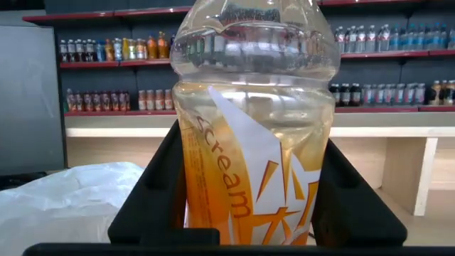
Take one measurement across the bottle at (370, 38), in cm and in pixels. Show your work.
Real size: about 18.2 cm
Opposite edges: (370, 25), (370, 52)
Size in pixels = 52 - 25 = 27 px
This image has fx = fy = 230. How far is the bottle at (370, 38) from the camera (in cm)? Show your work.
Depth = focal length * real size / size in pixels = 230 * 18.2 / 27 = 155.0 cm
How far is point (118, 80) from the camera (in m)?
1.884
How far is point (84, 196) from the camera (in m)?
0.330
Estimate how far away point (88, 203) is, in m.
0.334
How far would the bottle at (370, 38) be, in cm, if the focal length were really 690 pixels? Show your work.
Depth = focal length * real size / size in pixels = 690 * 18.2 / 27 = 465.1 cm
